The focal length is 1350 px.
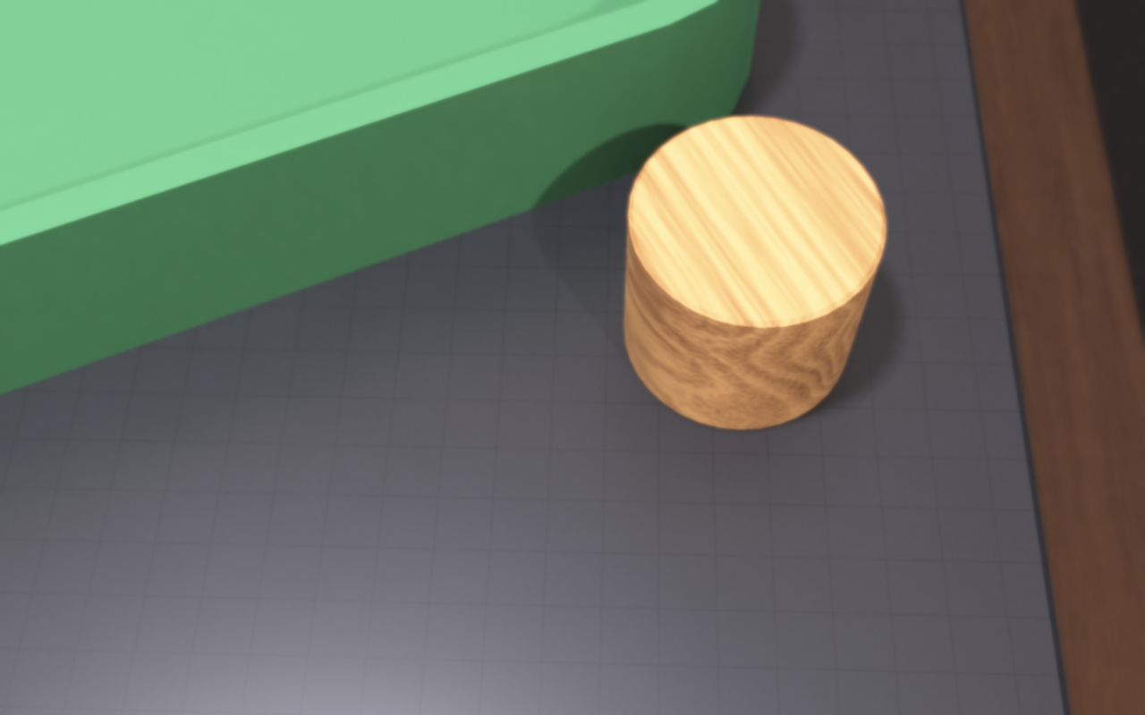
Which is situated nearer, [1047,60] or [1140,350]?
[1140,350]

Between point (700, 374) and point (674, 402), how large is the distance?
16 mm

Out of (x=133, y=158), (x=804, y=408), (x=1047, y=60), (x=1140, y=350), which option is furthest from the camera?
(x=1047, y=60)

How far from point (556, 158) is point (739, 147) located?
0.154ft

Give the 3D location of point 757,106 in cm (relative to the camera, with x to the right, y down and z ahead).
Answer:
(4.2, -5.7, 30.6)

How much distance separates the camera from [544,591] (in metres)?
0.251

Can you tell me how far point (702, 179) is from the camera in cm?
24.6

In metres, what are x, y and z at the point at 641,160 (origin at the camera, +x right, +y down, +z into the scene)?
(0.015, -0.043, 0.294)

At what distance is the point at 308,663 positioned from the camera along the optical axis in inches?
9.63

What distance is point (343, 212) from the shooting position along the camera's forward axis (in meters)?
0.268

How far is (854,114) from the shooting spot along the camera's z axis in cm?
30.4

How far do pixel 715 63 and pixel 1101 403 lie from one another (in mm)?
838

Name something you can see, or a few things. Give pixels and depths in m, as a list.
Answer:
- cylinder [748, 269]: 0.236 m

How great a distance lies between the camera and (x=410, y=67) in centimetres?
30.9

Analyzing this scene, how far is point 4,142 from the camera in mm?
300

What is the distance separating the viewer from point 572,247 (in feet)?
0.945

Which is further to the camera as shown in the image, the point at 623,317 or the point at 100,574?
the point at 623,317

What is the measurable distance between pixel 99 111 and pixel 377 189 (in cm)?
8.1
